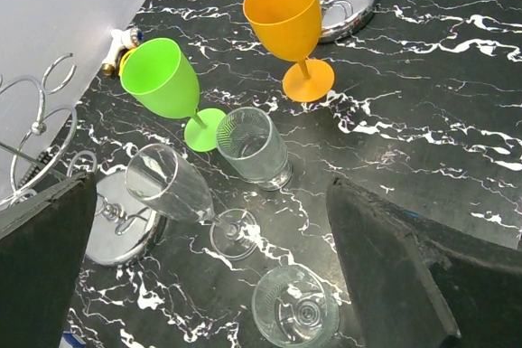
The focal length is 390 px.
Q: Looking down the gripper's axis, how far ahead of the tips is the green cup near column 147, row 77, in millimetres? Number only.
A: 298
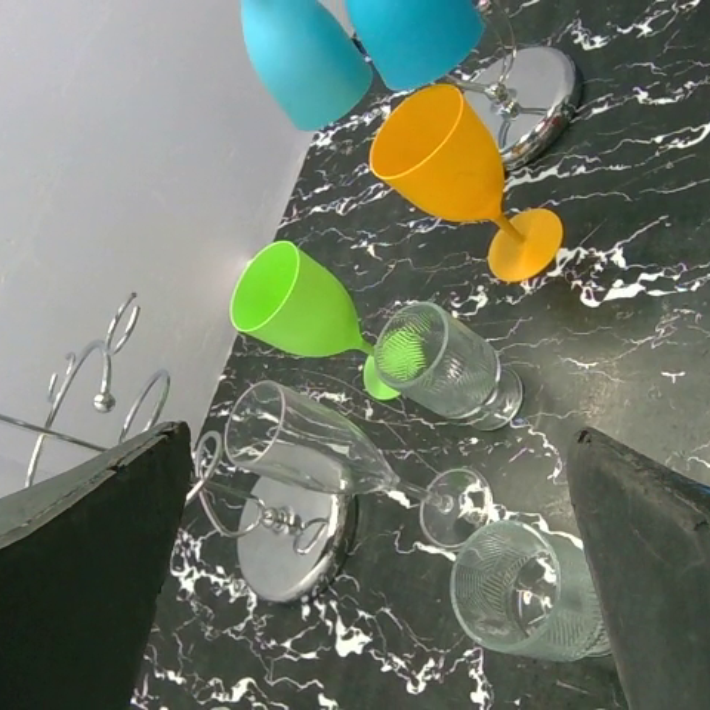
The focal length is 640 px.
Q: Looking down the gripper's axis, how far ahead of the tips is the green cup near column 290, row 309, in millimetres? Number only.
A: 266
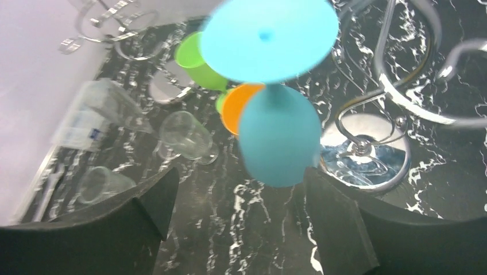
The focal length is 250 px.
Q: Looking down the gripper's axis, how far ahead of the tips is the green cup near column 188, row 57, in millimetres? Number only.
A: 325
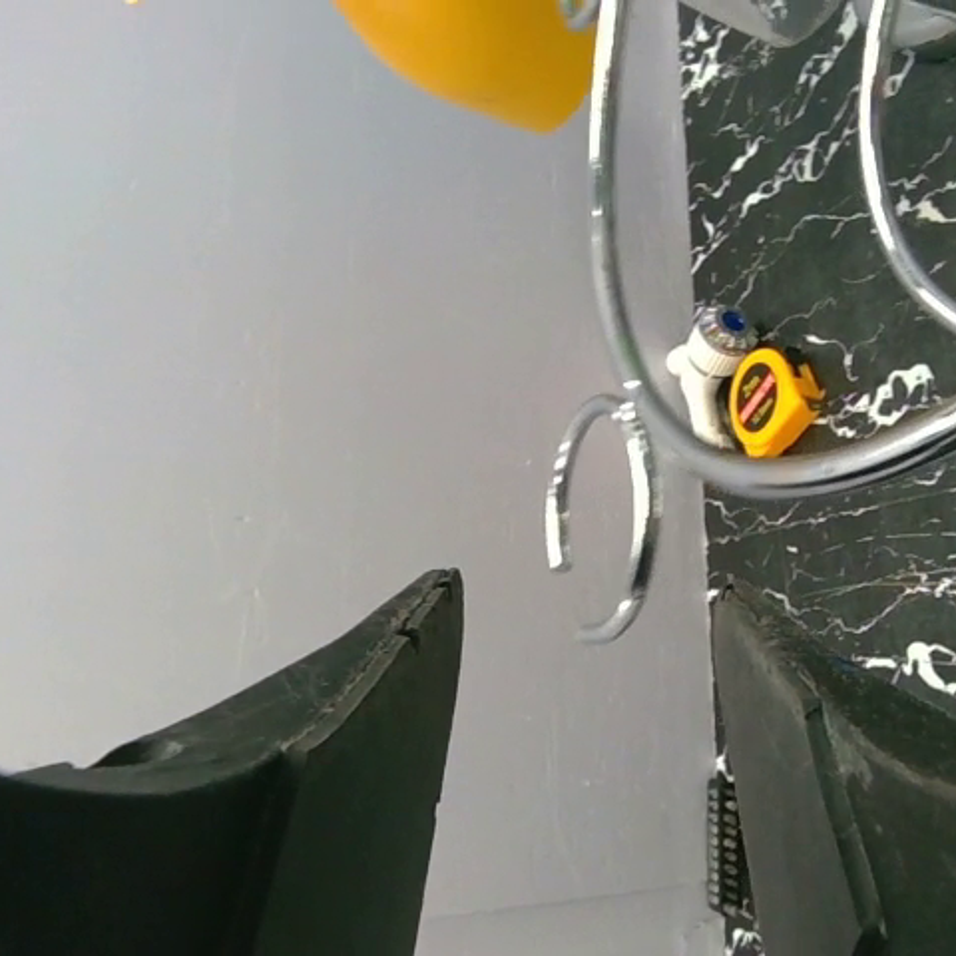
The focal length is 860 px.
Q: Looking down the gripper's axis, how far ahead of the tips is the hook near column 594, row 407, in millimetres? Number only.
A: 316
